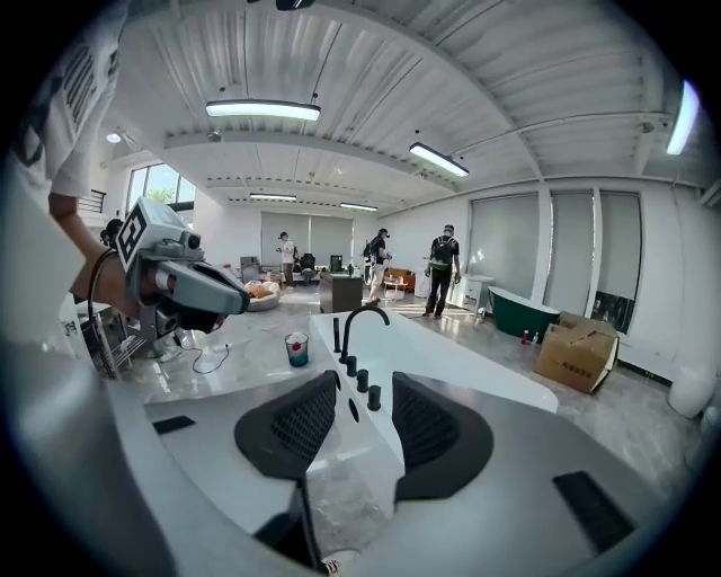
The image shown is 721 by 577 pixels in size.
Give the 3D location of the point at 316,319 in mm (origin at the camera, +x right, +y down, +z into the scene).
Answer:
(-379, 254, 1315)

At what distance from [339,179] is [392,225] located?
2.816 metres

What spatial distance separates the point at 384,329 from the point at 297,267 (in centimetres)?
467.7

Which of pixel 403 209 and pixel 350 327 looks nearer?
pixel 350 327

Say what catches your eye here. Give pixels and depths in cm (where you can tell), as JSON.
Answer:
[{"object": "green tub", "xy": [539, 311]}, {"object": "cup", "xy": [296, 349], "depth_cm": 154.9}, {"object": "faucet", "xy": [347, 328], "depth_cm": 76.0}]

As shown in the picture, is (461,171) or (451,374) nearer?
(451,374)

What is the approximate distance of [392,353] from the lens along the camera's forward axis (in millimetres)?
1469

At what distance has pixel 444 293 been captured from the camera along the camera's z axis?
2989 mm

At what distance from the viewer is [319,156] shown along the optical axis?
2.600 meters

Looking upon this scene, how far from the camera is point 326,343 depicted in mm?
987

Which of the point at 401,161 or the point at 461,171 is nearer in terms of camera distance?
the point at 461,171

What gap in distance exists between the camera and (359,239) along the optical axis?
5831 millimetres

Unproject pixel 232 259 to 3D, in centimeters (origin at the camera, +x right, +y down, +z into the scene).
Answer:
(-431.2, -92.2, 474.7)

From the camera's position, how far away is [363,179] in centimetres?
366.7

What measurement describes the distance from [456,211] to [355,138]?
3.007m

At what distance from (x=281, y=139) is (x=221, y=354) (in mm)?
2974

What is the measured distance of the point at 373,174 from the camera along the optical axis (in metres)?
3.349

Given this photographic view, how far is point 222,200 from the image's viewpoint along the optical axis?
4.047 meters
